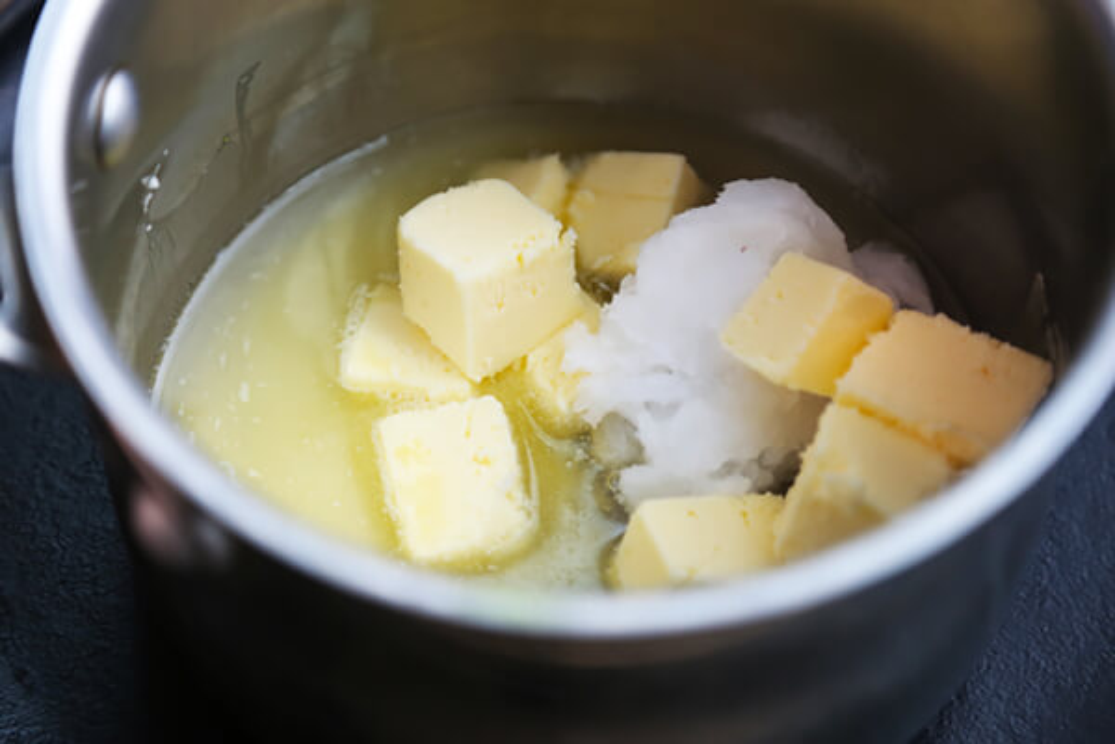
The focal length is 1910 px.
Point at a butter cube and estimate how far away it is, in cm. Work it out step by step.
Position in the image: (944, 384)
Opposite edges: (852, 367), (1039, 400)
Size in pixels = sqrt((1039 - 852)^2 + (400 - 367)^2) = 190 px
Actual size ≈ 3.0 cm
Depth = focal length * actual size / size in pixels = 1910 * 3.0 / 190 = 30.2 cm
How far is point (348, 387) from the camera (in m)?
0.342
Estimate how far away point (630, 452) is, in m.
0.331
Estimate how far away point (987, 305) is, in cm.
35.0
